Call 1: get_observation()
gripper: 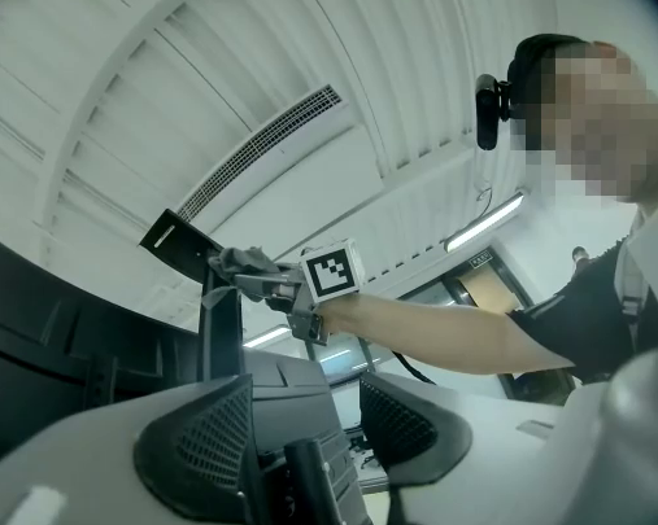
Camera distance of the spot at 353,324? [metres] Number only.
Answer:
0.271
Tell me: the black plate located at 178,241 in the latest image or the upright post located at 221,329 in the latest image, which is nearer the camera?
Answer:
upright post
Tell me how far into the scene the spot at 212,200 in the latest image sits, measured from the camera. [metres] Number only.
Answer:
0.998
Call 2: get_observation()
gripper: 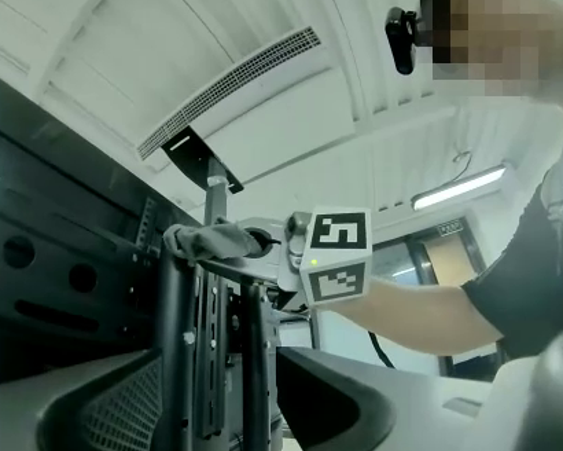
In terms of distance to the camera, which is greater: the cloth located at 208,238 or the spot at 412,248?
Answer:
spot at 412,248
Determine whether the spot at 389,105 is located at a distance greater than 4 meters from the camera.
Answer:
no
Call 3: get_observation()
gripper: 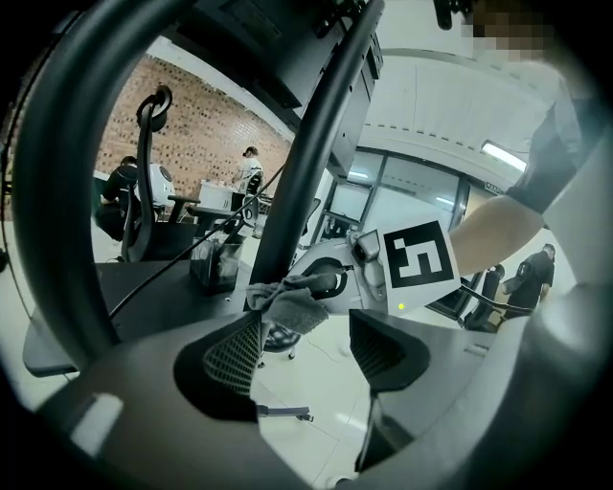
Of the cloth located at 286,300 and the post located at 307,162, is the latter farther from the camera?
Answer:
yes
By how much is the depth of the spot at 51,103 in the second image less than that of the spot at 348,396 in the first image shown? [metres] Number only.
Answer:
1.848
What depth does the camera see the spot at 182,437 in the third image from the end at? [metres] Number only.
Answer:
0.033
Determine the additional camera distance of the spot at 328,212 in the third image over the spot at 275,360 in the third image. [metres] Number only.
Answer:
2.623
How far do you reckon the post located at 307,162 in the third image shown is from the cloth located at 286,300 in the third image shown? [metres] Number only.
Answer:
0.156
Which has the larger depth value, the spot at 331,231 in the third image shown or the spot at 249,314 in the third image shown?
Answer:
spot at 331,231 in the third image shown
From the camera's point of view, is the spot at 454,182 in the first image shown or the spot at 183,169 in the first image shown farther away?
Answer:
spot at 454,182 in the first image shown
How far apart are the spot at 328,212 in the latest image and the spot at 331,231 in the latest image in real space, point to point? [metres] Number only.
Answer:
0.485
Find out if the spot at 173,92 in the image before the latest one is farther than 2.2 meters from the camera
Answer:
no
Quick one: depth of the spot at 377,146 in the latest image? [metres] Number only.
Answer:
2.624
